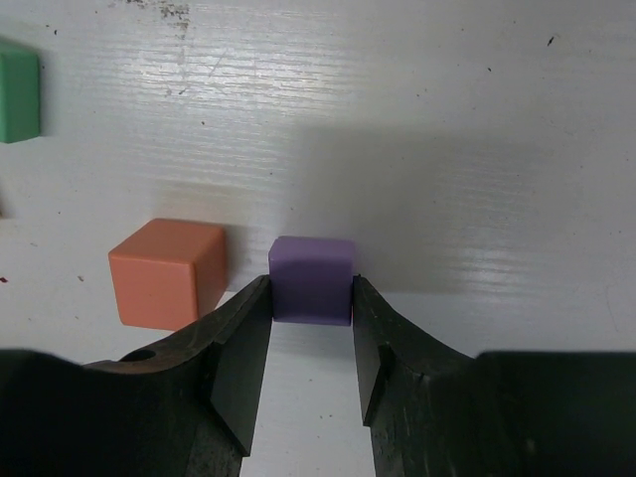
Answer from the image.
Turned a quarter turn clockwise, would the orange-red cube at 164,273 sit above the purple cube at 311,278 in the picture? Yes.
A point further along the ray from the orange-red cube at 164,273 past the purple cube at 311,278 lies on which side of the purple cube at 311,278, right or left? Right.
